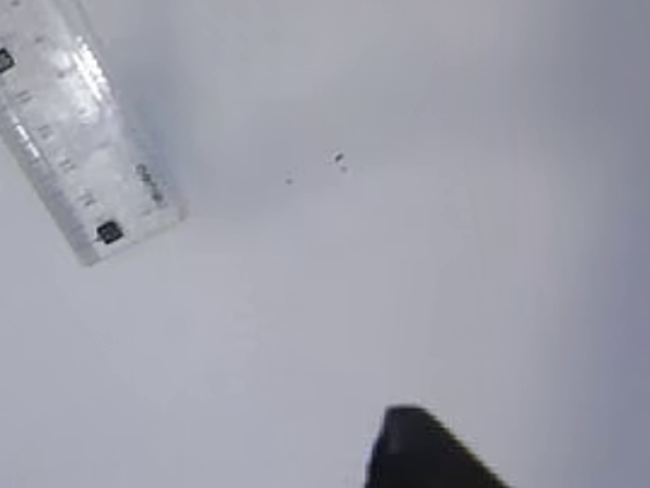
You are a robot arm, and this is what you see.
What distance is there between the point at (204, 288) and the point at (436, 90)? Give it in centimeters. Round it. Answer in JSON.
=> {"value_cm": 7}
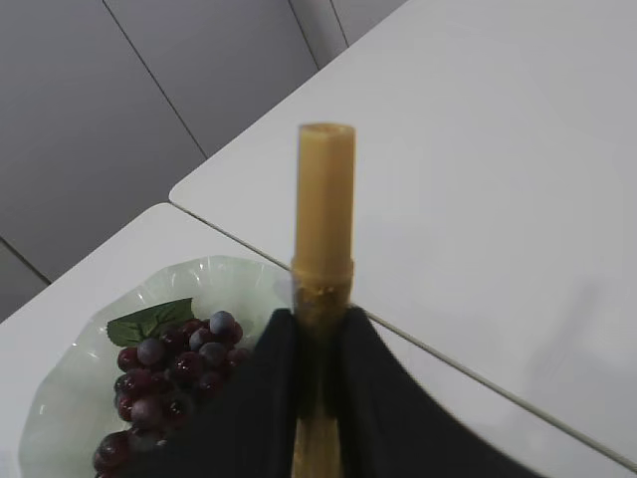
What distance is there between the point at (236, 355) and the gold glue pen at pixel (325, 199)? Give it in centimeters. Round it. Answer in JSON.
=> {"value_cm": 28}
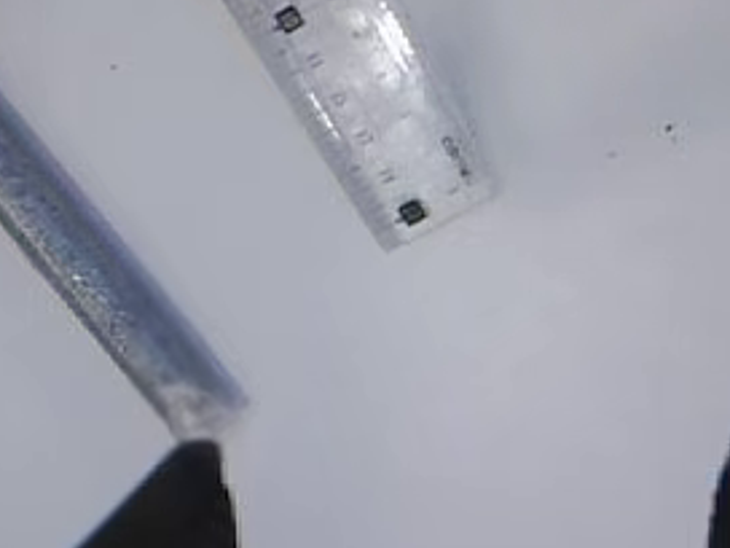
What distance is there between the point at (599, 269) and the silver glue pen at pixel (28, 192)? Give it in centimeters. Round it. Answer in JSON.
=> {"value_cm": 13}
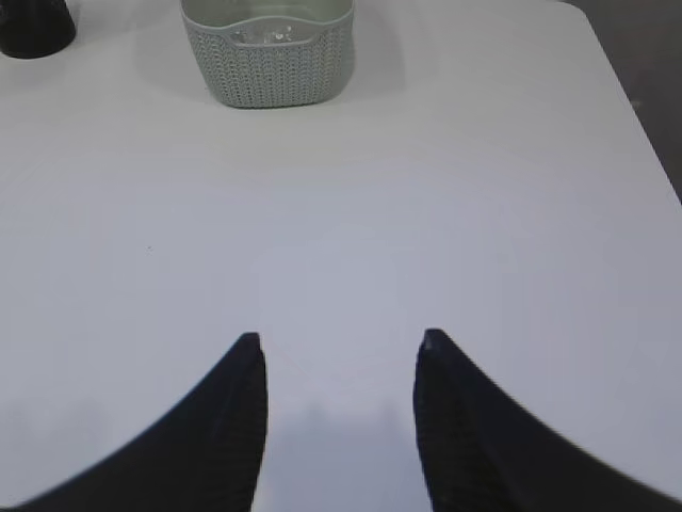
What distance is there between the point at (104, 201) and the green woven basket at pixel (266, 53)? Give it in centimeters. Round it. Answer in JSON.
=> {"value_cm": 18}
